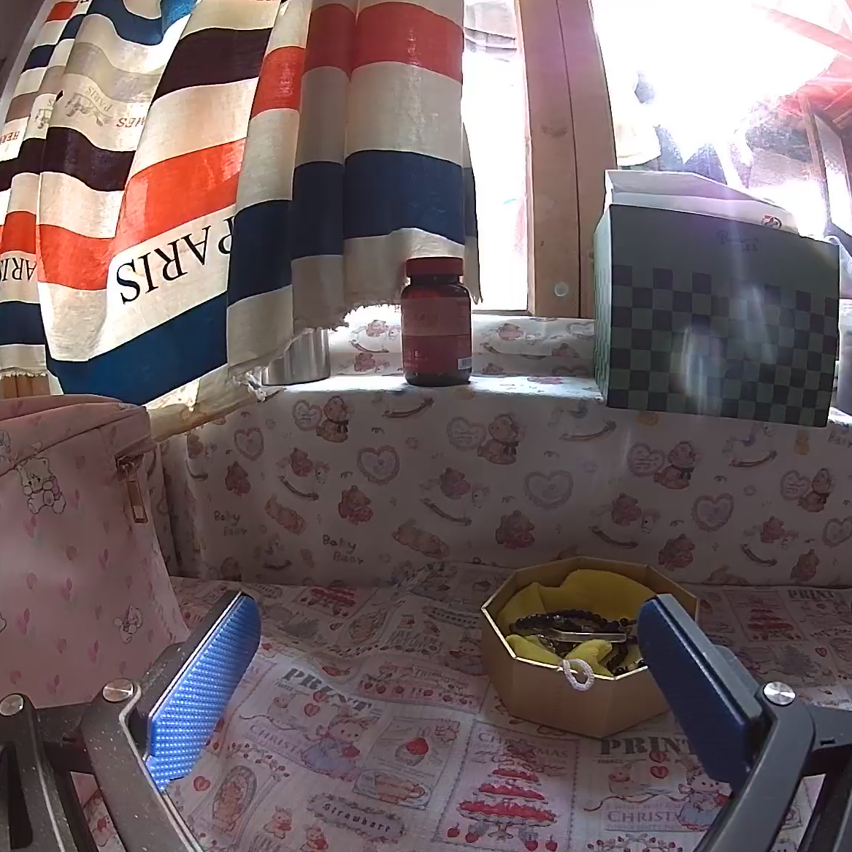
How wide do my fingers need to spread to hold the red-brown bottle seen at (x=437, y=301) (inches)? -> 2.1in
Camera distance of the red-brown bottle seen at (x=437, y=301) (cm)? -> 32.5cm
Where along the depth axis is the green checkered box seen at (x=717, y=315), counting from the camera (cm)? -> 23.6cm
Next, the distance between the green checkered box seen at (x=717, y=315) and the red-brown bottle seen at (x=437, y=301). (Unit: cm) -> 20.2cm
